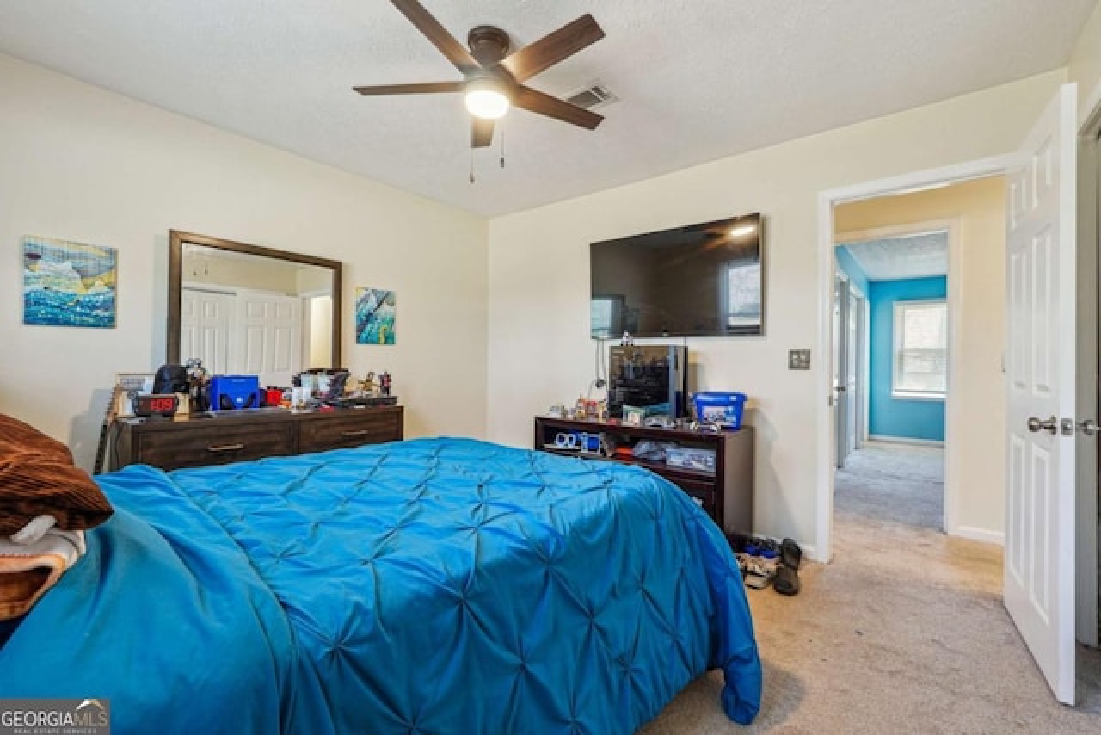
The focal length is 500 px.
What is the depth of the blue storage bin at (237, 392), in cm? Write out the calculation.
Endpoints: (208, 392), (261, 392)
True size ≈ 29.5 cm
Size in pixels = 261 - 208 = 53 px
Depth = focal length · true size / size in pixels = 500 · 29.5 / 53 = 278.3 cm
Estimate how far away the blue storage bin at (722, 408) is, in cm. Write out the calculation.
Endpoints: (691, 400), (746, 400)
True size ≈ 34.1 cm
Size in pixels = 746 - 691 = 55 px
Depth = focal length · true size / size in pixels = 500 · 34.1 / 55 = 310.0 cm
